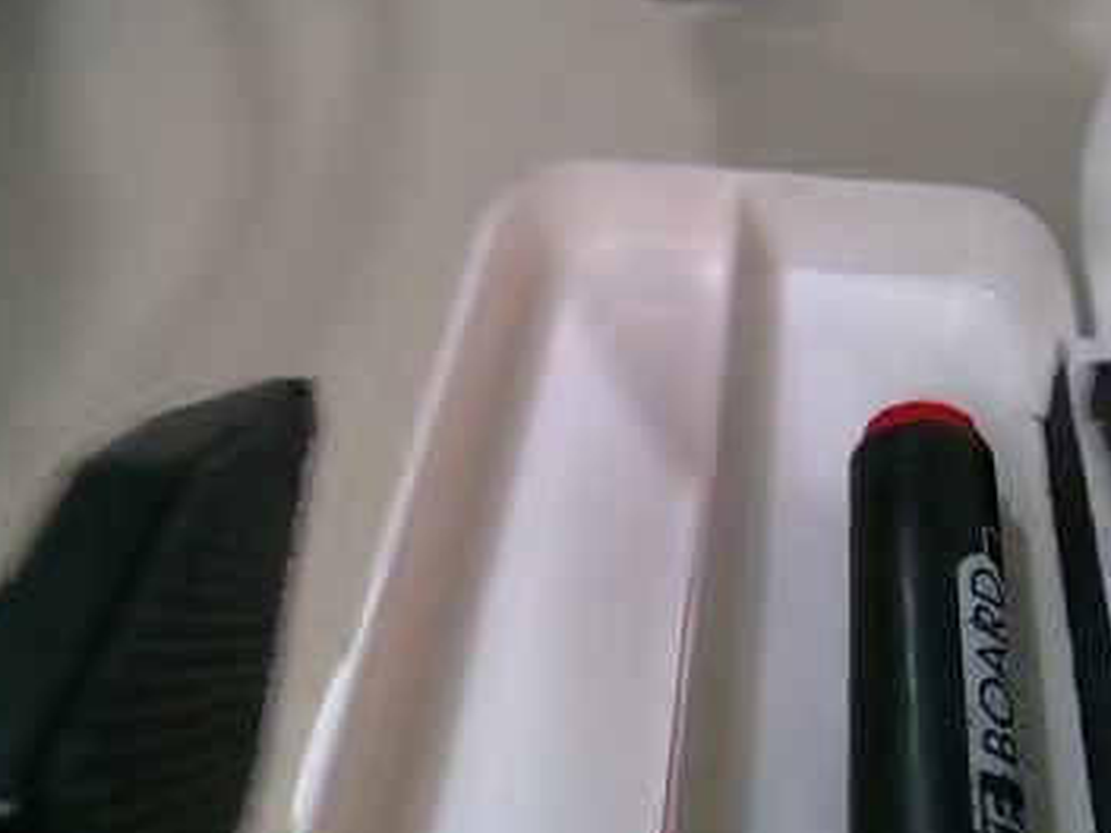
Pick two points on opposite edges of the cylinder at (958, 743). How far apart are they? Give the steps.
True span ≈ 1.8 cm
Endpoints: (850, 749), (1023, 740)
Span in the image = √((1023 − 850)² + (749 − 740)²) = 173 px
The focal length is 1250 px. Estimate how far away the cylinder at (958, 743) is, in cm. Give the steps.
Distance from the camera = focal length × true span / span in the image = 1250 × 1.8 / 173 = 13.0 cm
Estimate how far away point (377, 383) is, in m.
0.175
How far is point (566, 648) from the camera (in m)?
0.148
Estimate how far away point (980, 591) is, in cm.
13.7
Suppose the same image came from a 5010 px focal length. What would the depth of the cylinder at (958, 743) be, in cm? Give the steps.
Distance from the camera = focal length × true span / span in the image = 5010 × 1.8 / 173 = 52.1 cm
